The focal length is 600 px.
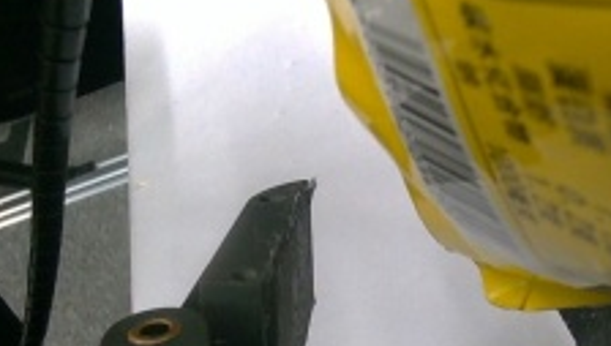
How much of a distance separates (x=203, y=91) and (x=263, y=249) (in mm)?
174

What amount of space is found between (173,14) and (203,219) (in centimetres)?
12.3

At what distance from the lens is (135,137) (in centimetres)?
24.5

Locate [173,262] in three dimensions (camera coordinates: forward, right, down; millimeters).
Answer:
(200, -42, 30)

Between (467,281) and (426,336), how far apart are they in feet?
0.064

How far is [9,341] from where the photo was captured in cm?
32.7

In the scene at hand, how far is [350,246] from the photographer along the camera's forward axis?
0.182m

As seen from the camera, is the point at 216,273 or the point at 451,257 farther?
the point at 451,257

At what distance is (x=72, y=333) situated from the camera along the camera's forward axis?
1.009 metres

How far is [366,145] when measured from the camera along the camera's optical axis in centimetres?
20.5

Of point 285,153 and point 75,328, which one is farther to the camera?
point 75,328

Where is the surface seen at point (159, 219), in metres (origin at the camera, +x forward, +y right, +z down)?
(0.213, -0.049, 0.016)

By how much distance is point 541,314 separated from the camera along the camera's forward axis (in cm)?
15.0

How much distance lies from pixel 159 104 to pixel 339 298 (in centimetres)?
12.3

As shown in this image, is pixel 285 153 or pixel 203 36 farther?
pixel 203 36

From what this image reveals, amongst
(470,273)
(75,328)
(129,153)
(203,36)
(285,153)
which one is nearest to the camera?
(470,273)

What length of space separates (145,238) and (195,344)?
147mm

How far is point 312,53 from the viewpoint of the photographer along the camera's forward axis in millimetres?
244

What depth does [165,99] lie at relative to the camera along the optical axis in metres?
0.253

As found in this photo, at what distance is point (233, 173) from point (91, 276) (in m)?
0.940

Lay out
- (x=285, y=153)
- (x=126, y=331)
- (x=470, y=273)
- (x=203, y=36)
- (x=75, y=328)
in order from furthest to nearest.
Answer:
(x=75, y=328)
(x=203, y=36)
(x=285, y=153)
(x=470, y=273)
(x=126, y=331)

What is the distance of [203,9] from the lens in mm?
285

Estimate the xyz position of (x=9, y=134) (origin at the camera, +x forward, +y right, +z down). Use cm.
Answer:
(132.2, -60.2, -7.6)
